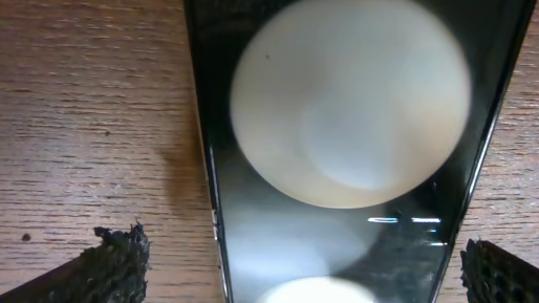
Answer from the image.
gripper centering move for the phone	Right: 14 millimetres / down: 10 millimetres.
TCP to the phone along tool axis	8 millimetres.
